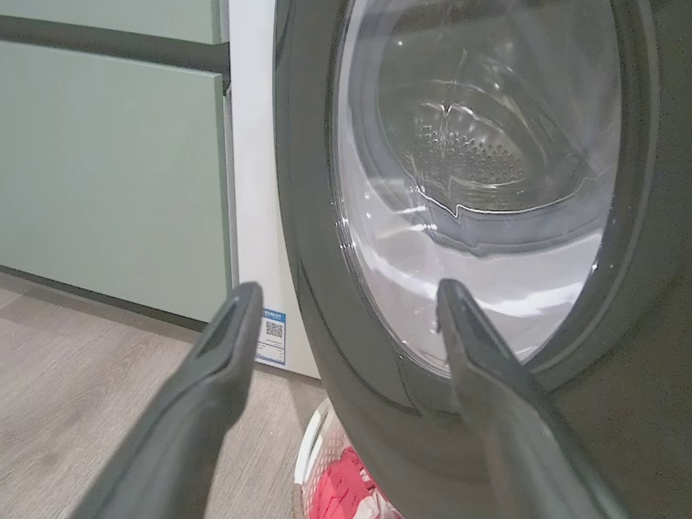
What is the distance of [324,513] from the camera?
0.507 meters

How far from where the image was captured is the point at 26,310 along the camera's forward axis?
870 millimetres

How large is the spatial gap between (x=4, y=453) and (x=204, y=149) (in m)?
0.509

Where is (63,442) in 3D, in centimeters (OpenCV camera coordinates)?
(-40.2, 26.1, 65.3)

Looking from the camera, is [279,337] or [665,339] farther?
[279,337]

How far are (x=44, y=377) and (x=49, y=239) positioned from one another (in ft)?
0.734

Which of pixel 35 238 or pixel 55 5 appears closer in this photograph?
pixel 55 5

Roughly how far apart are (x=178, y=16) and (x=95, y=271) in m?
0.454

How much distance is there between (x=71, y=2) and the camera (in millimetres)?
491

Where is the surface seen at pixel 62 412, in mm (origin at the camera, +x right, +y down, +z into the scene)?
(-427, 231, 692)

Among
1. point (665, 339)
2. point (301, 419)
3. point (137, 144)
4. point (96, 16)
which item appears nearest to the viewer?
point (665, 339)

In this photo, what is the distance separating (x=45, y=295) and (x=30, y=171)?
13.62 inches

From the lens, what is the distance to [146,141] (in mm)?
568

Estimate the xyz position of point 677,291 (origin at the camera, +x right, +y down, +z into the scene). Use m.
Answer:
(0.094, 0.009, 0.123)

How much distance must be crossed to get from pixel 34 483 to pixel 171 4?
0.622m

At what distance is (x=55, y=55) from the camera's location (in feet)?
1.759

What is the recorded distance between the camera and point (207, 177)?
572 mm

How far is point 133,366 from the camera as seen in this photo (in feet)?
2.535

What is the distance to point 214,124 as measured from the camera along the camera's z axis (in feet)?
1.730

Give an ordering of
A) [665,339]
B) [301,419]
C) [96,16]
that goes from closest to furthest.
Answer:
[665,339] < [96,16] < [301,419]

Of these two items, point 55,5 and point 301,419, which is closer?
point 55,5

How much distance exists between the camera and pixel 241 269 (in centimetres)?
64.6

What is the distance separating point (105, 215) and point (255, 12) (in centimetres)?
38.9
